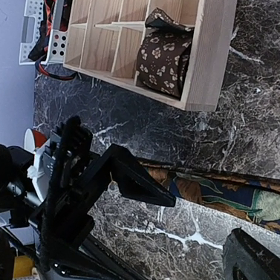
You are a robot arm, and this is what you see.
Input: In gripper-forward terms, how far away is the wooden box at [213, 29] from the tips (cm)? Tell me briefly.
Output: The axial distance from the jaws to the wooden box at [213, 29] is 17.0 cm.
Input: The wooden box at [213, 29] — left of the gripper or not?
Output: No.
